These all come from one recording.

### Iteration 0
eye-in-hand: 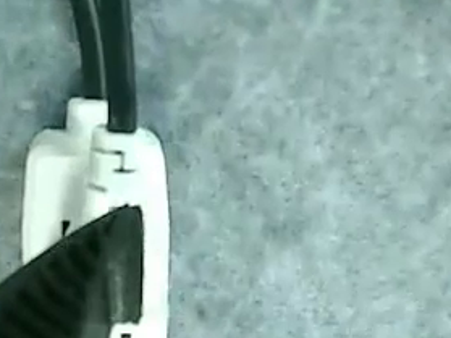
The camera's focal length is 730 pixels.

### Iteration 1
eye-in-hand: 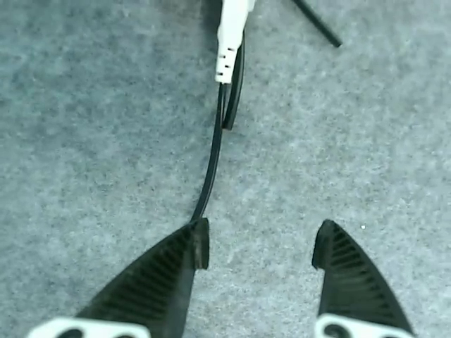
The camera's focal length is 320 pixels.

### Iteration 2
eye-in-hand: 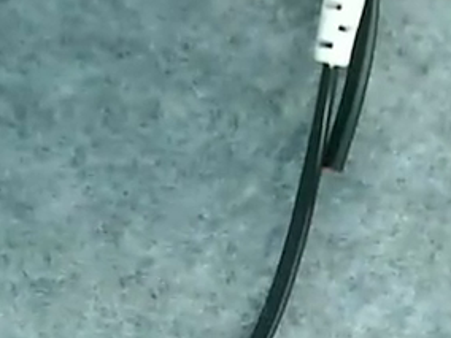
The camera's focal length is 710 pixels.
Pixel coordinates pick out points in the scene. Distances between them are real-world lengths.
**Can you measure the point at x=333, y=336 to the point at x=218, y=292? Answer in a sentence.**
My estimate is 1.1 in.

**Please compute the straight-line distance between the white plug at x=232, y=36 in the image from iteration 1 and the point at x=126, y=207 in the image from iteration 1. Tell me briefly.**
3.9 in

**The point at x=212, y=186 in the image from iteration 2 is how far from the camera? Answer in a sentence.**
I'd say 6.4 in.

